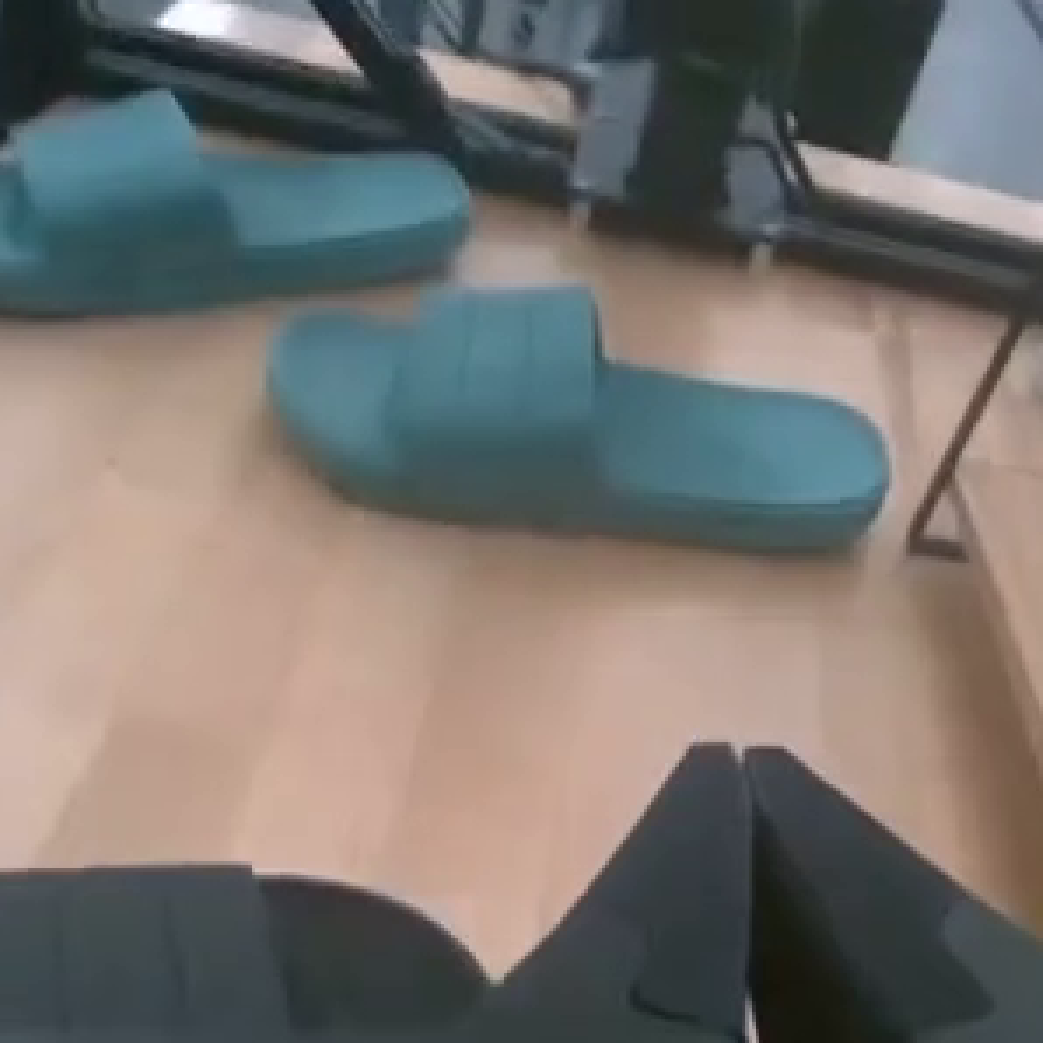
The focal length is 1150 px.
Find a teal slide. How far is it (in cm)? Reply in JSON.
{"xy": [120, 225], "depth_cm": 47.1}
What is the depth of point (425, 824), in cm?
35.4
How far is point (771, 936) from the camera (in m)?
0.088
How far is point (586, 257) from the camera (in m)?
0.615
